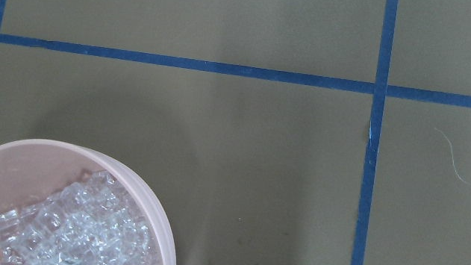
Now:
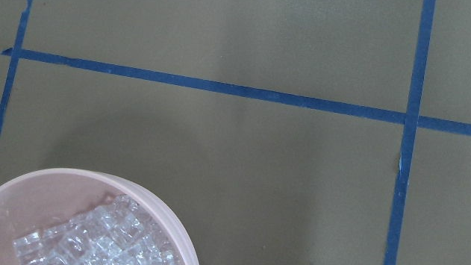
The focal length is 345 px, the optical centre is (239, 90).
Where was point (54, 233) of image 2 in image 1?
[33, 210]
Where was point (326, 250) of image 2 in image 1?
[300, 219]
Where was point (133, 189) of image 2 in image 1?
[103, 158]
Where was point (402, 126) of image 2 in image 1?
[372, 96]
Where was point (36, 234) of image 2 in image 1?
[14, 211]
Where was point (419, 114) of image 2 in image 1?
[388, 84]
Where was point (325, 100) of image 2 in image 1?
[296, 73]
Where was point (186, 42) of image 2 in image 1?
[160, 21]
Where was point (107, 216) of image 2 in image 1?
[84, 192]
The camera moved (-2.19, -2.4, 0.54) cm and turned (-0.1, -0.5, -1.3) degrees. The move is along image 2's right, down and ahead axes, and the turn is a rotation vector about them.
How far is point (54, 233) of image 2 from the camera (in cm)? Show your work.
In image 1: (33, 210)
Lens distortion: small
With the camera's turn undone = (33, 210) rotated by (0.1, 0.5, 1.3) degrees = (35, 204)
Parallax in y = 204 - 233 = -29 px
Pixels from centre = 204 - 90 = 114 px
Depth = (focal length · move down - pixels from centre · move ahead) / parallax = (345 · (-2.4) - 114 · 0.54) / (-29) = (-828 - 61.56) / (-29) = -889.56 / (-29) = 30.7 cm
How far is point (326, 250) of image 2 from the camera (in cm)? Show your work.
In image 1: (300, 219)
Lens distortion: small
With the camera's turn undone = (300, 219) rotated by (0.1, 0.5, 1.3) degrees = (300, 220)
Parallax in y = 220 - 250 = -30 px
Pixels from centre = 220 - 90 = 130 px
Depth = (focal length · move down - pixels from centre · move ahead) / parallax = (345 · (-2.4) - 130 · 0.54) / (-30) = (-828 - 70.2) / (-30) = -898.2 / (-30) = 29.9 cm
